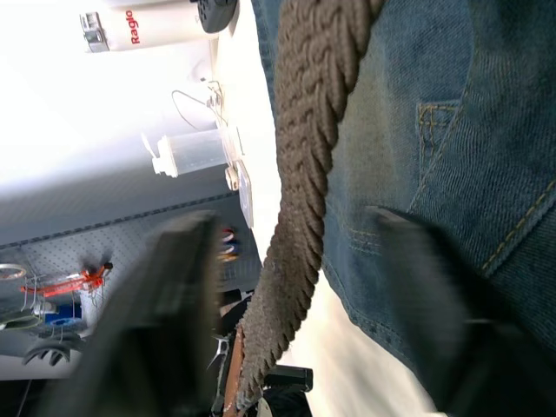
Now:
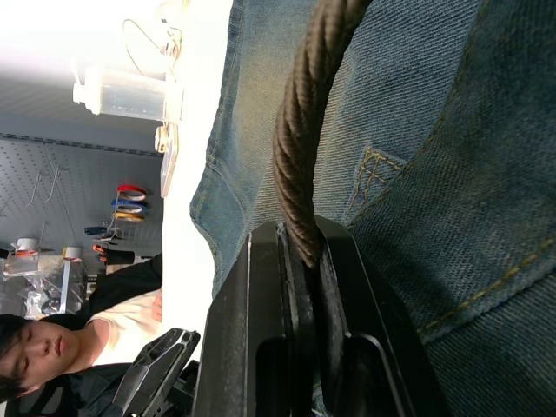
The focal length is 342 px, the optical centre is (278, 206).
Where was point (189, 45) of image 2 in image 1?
[229, 90]
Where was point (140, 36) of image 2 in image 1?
[187, 99]
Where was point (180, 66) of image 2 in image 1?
[227, 110]
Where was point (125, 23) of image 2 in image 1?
[173, 94]
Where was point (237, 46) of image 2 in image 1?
[273, 73]
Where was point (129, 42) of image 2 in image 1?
[180, 108]
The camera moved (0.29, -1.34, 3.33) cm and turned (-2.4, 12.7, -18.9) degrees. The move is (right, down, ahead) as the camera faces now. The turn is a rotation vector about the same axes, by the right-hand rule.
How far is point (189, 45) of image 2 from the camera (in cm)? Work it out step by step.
Same point in image 1: (229, 90)
Lens distortion: small
With the camera's turn undone = (229, 90) rotated by (2.4, -12.7, 18.9) degrees = (194, 45)
Disparity in x = 194 - 189 = 5 px, too small to triangulate
Depth ≈ 58.1 cm
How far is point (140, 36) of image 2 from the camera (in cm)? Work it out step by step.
Same point in image 1: (187, 99)
Lens distortion: small
With the camera's turn undone = (187, 99) rotated by (2.4, -12.7, 18.9) degrees = (146, 35)
Disparity in x = 146 - 140 = 6 px, too small to triangulate
Depth ≈ 69.0 cm
